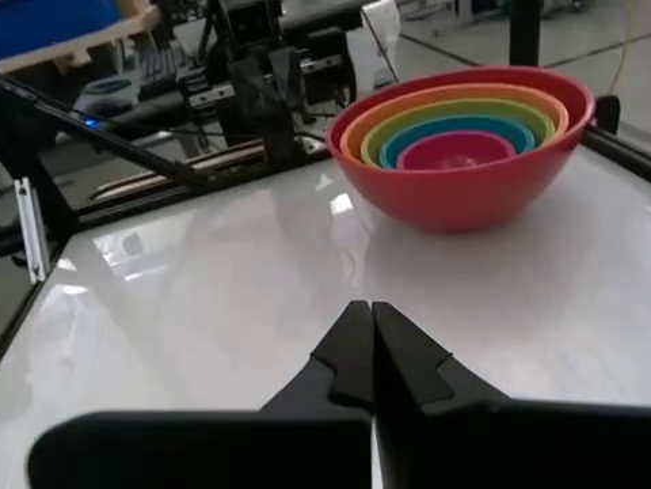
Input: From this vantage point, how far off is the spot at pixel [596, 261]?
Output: That's 39.8 centimetres.
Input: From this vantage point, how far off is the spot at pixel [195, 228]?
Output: That's 60.9 centimetres.
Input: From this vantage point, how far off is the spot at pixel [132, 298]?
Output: That's 51.0 centimetres.
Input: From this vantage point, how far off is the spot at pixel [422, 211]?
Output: That's 41.9 centimetres.
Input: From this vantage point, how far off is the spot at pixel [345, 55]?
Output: That's 51.8 centimetres.
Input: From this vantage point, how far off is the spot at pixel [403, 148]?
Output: That's 51.3 centimetres.
